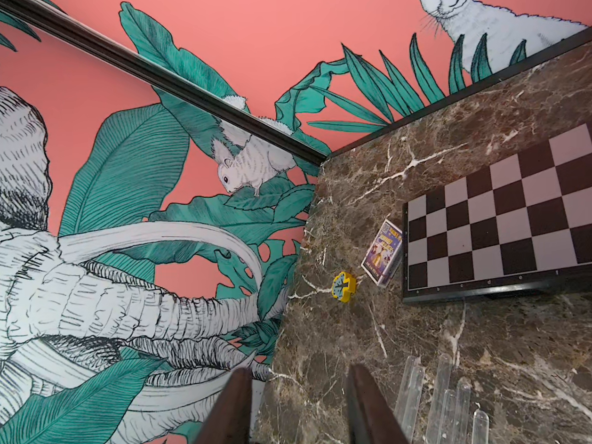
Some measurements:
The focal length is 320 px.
Find: distance between gripper tips and the small card box at (x=383, y=254).
1: 44.4 centimetres
2: 23.3 centimetres
Answer:
1
How far is the chessboard at (x=542, y=209) in front of your fingers, counting only the direction they point?
1: 21.7 centimetres
2: 44.8 centimetres
3: 92.2 centimetres
4: 189.7 centimetres
Answer:
1
Does the chessboard at (x=542, y=209) sit on the left-hand side of the gripper in this picture?
1: No
2: Yes
Answer:
1
